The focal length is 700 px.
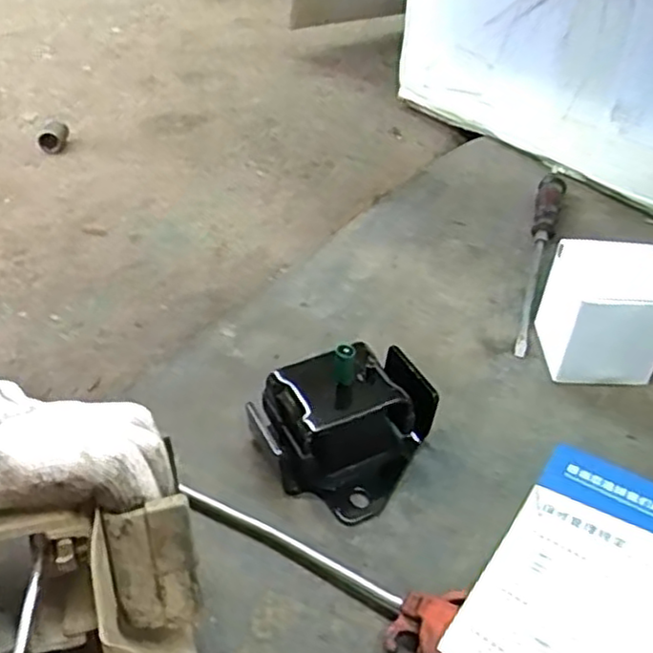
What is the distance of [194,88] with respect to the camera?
3.178 feet

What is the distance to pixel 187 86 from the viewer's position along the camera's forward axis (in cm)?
97.3

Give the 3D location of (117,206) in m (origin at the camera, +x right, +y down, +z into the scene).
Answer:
(-0.209, -0.120, 0.700)

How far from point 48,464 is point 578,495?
1.001 feet

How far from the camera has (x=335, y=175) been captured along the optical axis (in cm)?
78.6

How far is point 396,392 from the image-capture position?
1.359 feet

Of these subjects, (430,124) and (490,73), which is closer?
(490,73)

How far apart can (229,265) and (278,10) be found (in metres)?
0.830

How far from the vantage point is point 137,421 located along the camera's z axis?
0.328 metres

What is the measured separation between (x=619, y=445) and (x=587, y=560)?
0.099 metres

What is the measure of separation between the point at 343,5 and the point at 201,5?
1.111 feet

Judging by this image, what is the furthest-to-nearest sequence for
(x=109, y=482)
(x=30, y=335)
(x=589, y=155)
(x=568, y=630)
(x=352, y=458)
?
(x=589, y=155) → (x=30, y=335) → (x=352, y=458) → (x=568, y=630) → (x=109, y=482)

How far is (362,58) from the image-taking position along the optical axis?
3.501ft

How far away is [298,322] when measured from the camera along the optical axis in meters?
0.541

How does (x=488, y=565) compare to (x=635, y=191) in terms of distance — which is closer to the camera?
(x=488, y=565)

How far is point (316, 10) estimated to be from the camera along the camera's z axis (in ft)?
3.523

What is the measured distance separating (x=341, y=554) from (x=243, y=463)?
0.291 ft

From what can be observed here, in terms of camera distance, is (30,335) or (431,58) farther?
(431,58)

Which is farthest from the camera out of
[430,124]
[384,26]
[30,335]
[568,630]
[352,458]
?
[384,26]

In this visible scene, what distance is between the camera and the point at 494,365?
0.512m

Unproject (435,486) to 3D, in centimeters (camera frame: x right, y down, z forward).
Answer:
(6.7, 9.8, 42.8)

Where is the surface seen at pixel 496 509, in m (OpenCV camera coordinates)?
(0.101, 0.109, 0.415)

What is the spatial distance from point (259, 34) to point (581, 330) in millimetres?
906
